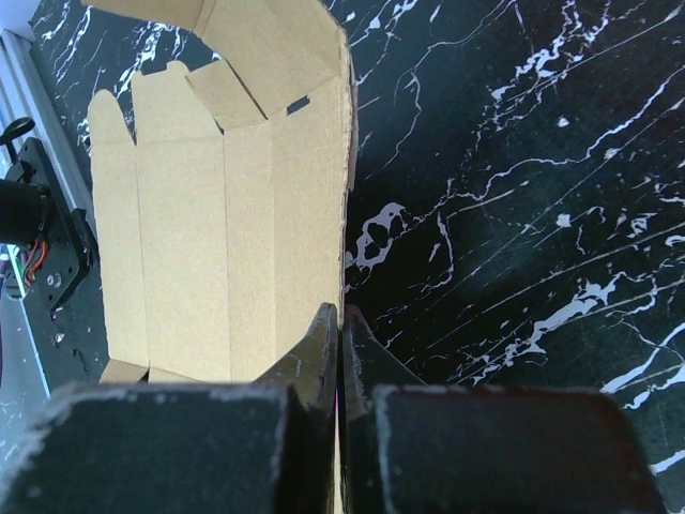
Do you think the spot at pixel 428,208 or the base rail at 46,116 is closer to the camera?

The spot at pixel 428,208

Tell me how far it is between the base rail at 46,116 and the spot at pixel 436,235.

47.4 cm

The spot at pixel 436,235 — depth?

22.9 cm

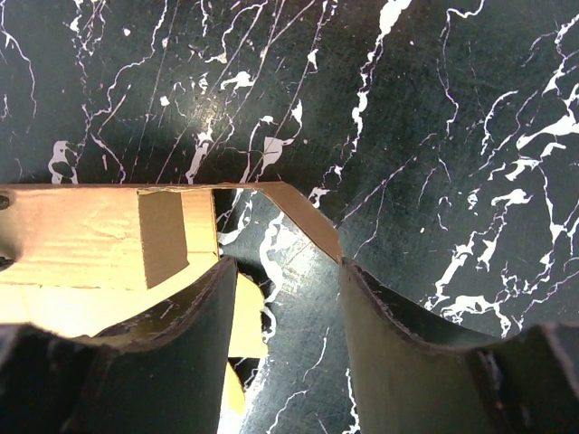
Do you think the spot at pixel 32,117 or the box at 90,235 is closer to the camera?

The box at 90,235

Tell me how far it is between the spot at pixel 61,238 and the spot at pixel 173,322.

12.5 cm

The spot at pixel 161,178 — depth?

25.2 cm

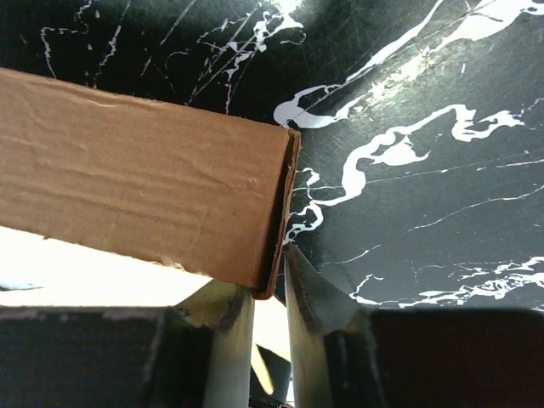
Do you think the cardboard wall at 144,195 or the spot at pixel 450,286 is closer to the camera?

The cardboard wall at 144,195

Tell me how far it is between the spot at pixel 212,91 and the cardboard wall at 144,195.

6.8 cm

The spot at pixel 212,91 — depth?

14.4 cm

